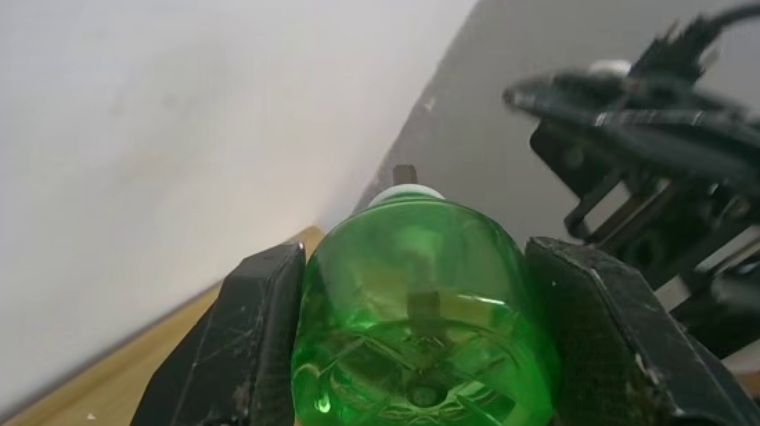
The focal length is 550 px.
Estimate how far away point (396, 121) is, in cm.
62.0
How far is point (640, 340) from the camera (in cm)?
6.4
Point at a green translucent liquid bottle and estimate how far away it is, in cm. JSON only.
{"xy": [424, 365], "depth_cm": 8.2}
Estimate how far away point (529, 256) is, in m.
0.094
